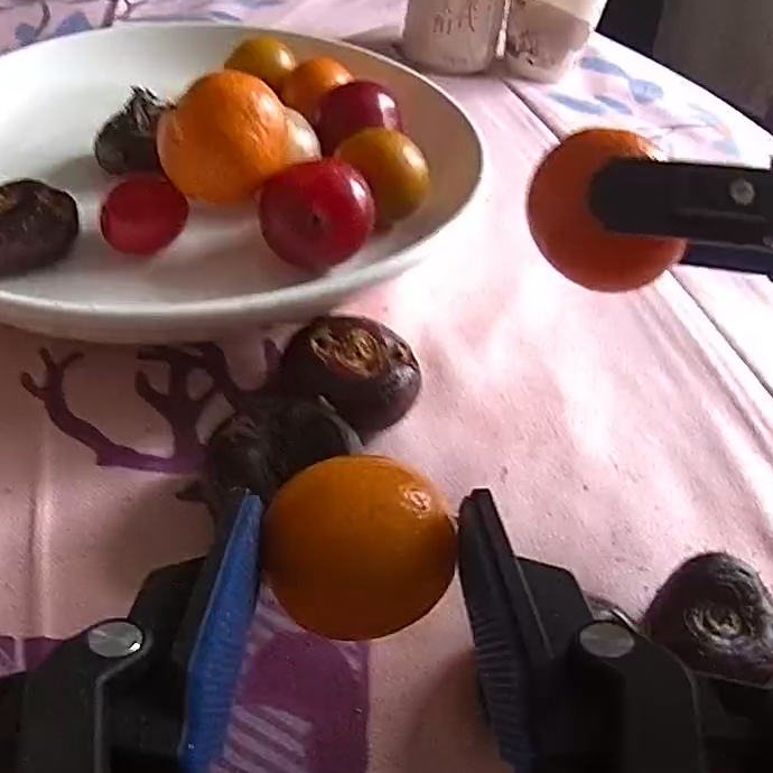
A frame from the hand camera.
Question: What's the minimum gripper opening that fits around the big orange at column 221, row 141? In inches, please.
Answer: 1.8 inches

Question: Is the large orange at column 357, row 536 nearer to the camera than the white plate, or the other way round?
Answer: the large orange

